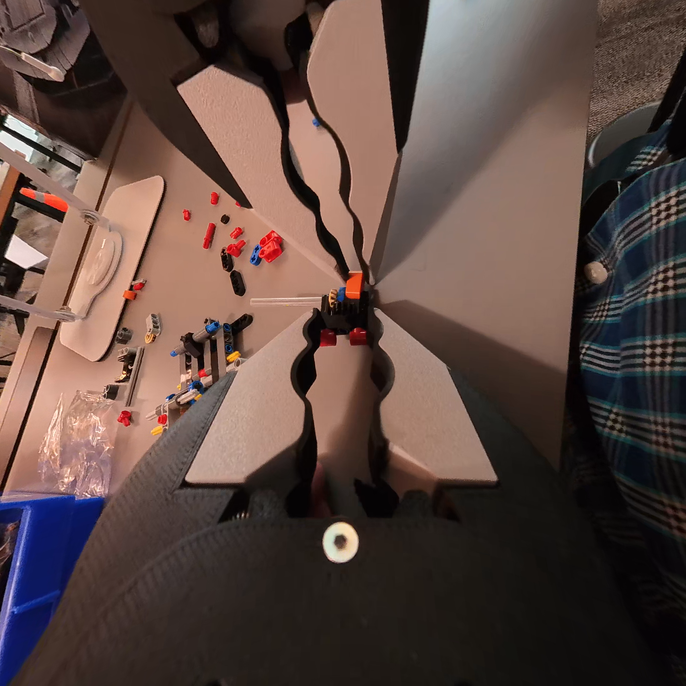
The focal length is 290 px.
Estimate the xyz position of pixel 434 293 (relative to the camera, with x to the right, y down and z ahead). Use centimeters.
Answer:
(4.5, -2.4, 14.0)

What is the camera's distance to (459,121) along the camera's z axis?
15.4 cm

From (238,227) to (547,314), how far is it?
0.711 feet

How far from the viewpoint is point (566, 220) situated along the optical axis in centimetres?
11.8

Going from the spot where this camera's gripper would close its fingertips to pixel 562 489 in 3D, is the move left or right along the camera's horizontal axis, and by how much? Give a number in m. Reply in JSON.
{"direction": "right", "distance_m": 0.046}

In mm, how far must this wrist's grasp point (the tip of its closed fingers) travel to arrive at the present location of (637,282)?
110

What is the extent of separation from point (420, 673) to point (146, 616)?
0.039m

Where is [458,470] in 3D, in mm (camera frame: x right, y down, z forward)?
(26, 29, 65)

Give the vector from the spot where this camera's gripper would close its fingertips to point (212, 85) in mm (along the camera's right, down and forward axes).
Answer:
(-40, -63, -64)

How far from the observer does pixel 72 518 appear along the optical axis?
22.3cm

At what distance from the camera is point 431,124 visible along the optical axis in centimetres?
16.3

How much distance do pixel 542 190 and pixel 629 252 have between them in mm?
52

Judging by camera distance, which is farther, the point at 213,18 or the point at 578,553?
the point at 213,18

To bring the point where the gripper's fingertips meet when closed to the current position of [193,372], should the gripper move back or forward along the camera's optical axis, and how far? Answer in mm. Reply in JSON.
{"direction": "forward", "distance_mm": 58}

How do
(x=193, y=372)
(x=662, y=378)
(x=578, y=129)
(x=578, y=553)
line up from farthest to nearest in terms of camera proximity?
(x=193, y=372) → (x=578, y=129) → (x=662, y=378) → (x=578, y=553)

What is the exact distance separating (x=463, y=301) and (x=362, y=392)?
0.066 m

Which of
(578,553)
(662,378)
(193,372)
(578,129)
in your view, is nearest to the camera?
(578,553)

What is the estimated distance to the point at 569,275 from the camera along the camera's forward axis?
0.114 m

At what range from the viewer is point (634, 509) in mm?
79

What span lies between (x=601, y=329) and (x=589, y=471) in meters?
0.051

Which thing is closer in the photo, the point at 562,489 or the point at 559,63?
the point at 562,489

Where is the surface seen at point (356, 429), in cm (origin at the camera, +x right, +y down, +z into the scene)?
(0.7, 4.4, 14.6)

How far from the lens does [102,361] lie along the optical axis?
0.315 meters

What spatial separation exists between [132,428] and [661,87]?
1334 mm

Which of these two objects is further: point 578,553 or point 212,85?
point 212,85

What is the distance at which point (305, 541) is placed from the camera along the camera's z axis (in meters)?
0.049

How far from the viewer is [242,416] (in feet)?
0.255
